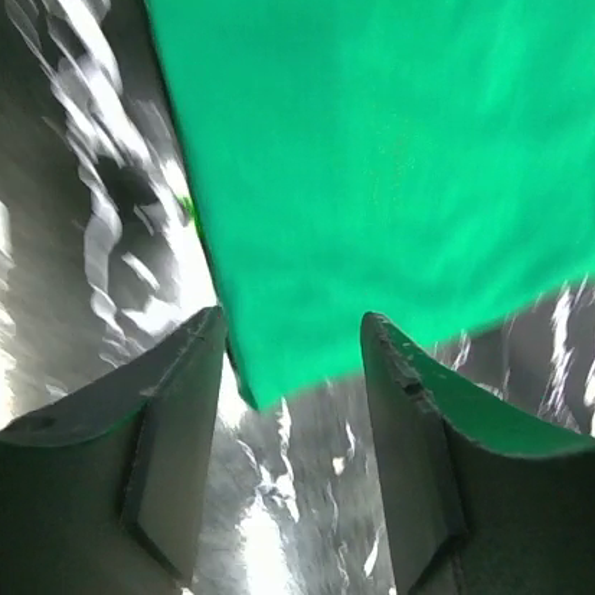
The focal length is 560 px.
You're trying to reach the green cloth near [386, 69]. Move left or right?
Right
How far forward until the jaws are level with the green cloth near [386, 69]?
Around 13.1 centimeters
